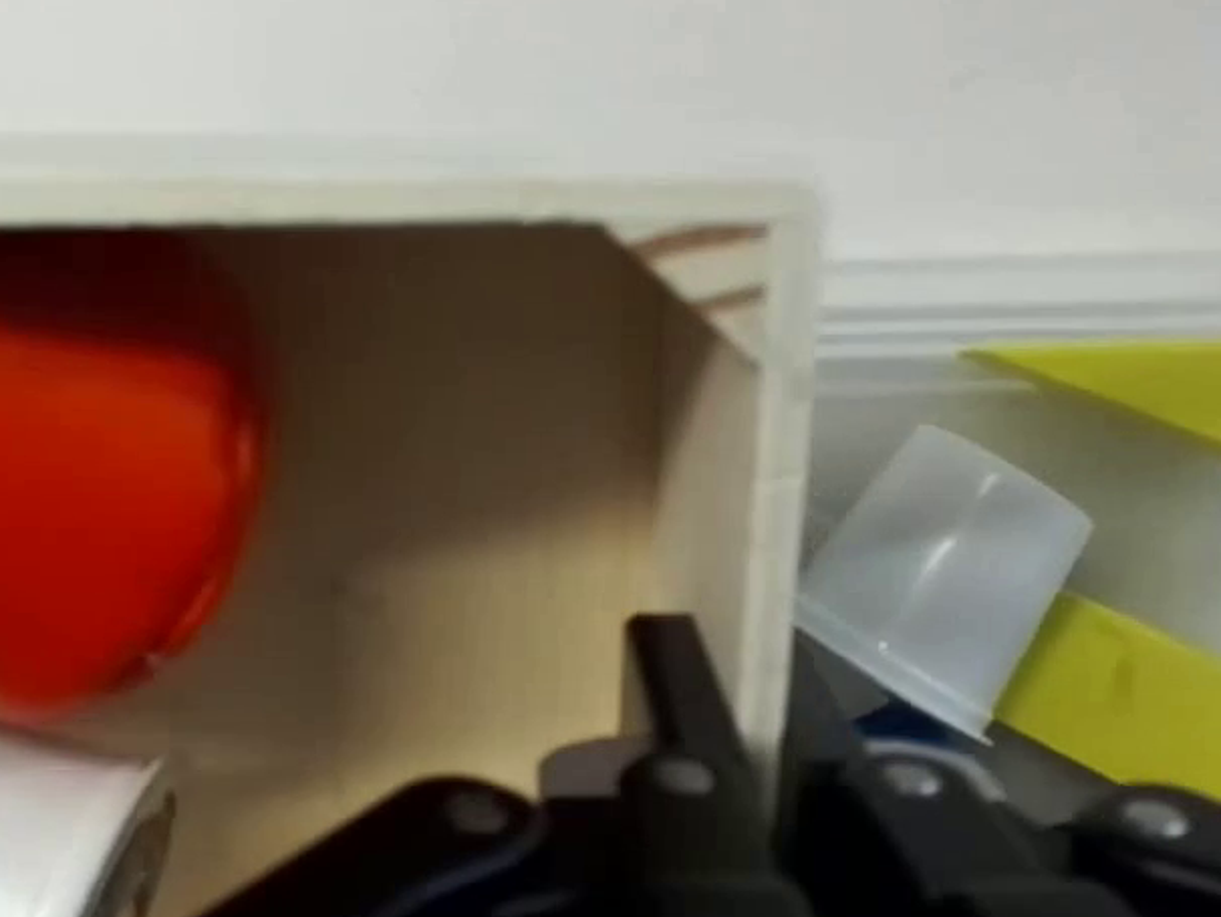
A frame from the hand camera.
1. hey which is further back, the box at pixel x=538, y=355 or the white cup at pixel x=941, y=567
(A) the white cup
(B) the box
A
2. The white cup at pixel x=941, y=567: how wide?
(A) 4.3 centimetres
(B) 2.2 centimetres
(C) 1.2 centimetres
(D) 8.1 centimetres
A
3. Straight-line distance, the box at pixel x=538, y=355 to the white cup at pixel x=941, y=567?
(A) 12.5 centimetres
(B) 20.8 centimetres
A
